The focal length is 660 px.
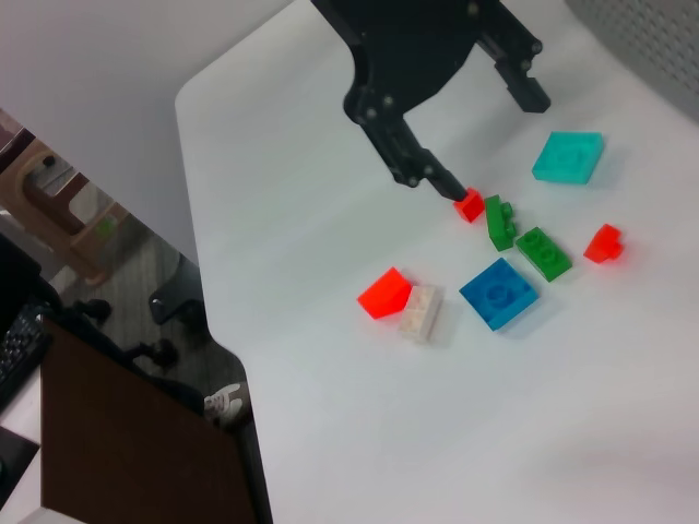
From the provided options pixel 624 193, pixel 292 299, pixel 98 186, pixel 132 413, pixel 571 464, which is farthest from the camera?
pixel 132 413

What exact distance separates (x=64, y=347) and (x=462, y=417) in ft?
2.85

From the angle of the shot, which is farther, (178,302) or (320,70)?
(178,302)

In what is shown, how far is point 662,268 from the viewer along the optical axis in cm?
33.9

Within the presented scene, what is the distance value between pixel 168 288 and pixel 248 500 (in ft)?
1.83

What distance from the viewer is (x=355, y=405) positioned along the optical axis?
0.39 metres

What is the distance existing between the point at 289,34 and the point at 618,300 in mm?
479

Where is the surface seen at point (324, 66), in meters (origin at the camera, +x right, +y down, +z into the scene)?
(-0.029, -0.187, 0.619)

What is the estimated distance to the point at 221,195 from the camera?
0.59 meters

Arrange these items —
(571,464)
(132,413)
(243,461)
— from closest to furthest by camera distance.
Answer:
(571,464)
(132,413)
(243,461)

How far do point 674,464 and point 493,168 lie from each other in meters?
0.22

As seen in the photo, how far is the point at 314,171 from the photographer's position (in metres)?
0.54

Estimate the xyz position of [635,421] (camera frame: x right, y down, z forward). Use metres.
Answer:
(0.128, 0.071, 0.305)

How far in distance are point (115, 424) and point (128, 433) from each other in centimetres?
2.9

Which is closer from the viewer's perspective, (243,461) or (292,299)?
(292,299)

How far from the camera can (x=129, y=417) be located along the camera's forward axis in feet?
3.59

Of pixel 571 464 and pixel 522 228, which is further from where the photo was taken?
pixel 522 228

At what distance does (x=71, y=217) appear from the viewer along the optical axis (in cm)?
200.4

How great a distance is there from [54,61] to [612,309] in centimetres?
63.1

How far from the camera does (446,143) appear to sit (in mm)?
474

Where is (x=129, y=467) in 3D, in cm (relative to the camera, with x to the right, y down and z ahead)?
(-34.5, 30.7, 101.5)

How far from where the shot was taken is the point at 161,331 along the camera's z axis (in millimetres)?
1707

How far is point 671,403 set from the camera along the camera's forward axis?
0.30 m
